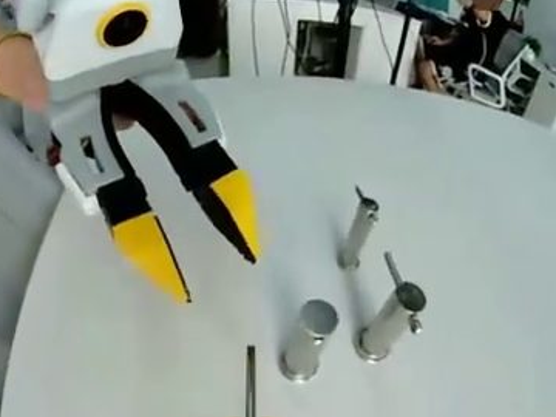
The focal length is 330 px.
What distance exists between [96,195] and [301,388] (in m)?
0.16

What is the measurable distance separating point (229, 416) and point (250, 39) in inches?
80.91

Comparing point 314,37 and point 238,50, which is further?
point 314,37

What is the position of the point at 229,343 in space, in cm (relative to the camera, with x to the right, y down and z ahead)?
(-3.1, 8.7, 19.7)

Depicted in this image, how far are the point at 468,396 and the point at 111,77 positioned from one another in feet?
1.00

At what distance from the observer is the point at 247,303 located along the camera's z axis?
221mm

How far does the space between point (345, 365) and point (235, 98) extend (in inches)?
15.47

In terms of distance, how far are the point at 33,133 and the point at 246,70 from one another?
1.54m

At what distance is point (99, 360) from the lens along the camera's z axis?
0.576ft

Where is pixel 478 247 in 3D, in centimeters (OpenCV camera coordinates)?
(20.4, 2.9, 28.7)

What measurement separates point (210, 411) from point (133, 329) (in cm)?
7.9

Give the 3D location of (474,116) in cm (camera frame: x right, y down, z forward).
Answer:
(39.4, -20.2, 55.3)

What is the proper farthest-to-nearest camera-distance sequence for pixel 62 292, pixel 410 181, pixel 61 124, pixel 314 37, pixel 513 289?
pixel 314 37
pixel 410 181
pixel 513 289
pixel 62 292
pixel 61 124

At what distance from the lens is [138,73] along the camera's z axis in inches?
6.41

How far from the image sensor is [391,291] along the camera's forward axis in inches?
9.43

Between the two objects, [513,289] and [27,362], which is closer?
[27,362]

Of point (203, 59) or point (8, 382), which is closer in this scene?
point (8, 382)

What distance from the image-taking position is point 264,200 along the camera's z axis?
0.990 ft

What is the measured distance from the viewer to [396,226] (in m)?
0.29

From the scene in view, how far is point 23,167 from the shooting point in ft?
0.88

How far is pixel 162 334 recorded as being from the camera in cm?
19.6

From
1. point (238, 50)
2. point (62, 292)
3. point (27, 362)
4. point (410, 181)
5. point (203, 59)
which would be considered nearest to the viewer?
point (27, 362)

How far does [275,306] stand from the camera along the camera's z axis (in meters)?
0.22
